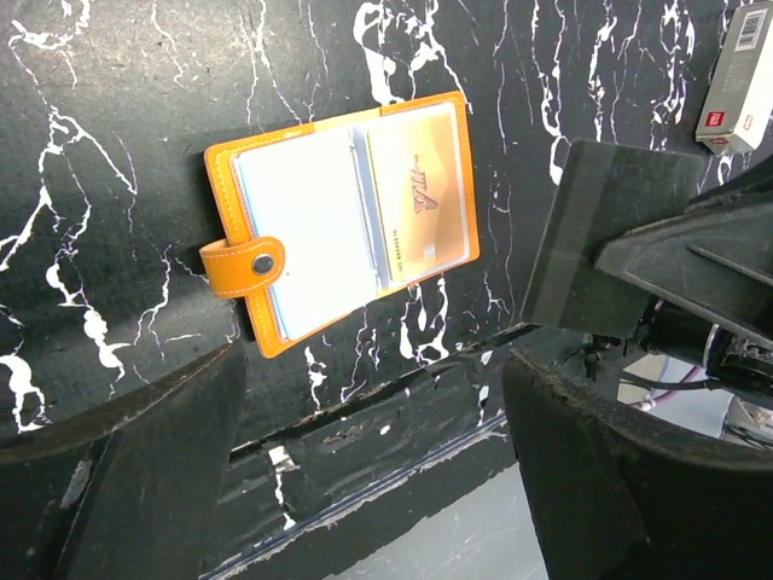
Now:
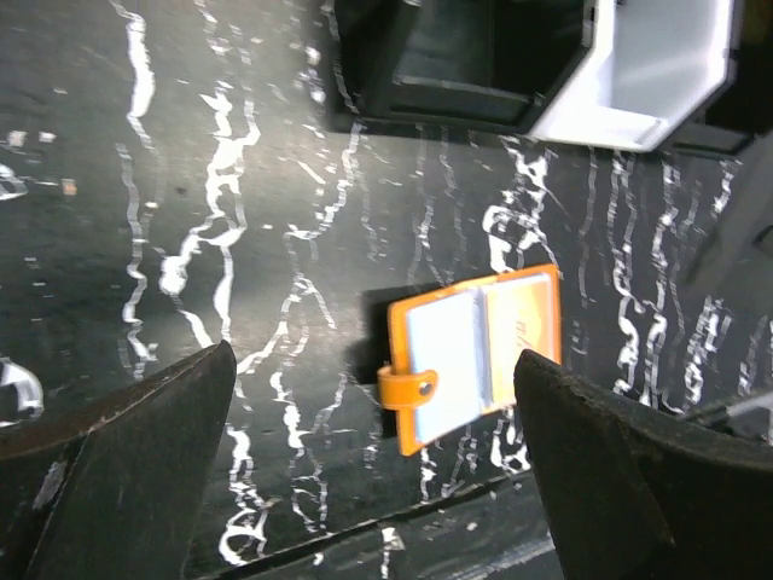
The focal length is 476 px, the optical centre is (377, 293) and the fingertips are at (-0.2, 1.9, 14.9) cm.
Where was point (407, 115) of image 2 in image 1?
out of view
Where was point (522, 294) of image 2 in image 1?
[416, 133]
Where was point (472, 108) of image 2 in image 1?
out of view
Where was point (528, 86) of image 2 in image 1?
out of view
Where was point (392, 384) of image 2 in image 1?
[217, 262]
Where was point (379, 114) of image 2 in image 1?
out of view
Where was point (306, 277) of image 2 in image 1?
[64, 113]
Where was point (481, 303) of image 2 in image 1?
[360, 149]
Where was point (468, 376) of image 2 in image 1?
[352, 249]
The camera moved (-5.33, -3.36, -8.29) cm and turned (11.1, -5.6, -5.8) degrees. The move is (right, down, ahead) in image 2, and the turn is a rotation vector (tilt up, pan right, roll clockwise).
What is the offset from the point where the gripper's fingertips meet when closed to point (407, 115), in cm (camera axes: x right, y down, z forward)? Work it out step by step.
In image 1: out of view, so can't triangulate
Estimated depth ~ 26.4 cm
Right of the camera = (x - centre x) * depth / focal length = (407 - 377) * 26.4 / 476 = 1.7 cm
Down from the camera = (y - centre y) * depth / focal length = (115 - 293) * 26.4 / 476 = -9.9 cm
From the fingertips = (right, down, depth) - fingertips = (1.7, -9.9, 26.4) - (-0.2, 1.9, 14.9) = (1.9, -11.8, 11.5) cm
Between the fingers? no
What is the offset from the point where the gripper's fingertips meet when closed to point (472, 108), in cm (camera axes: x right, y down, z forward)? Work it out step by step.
In image 1: out of view, so can't triangulate
Estimated depth ~ 27.6 cm
Right of the camera = (x - centre x) * depth / focal length = (472 - 377) * 27.6 / 476 = 5.5 cm
Down from the camera = (y - centre y) * depth / focal length = (108 - 293) * 27.6 / 476 = -10.7 cm
From the fingertips = (right, down, depth) - fingertips = (5.5, -10.7, 27.6) - (-0.2, 1.9, 14.9) = (5.7, -12.6, 12.7) cm
Between the fingers? no
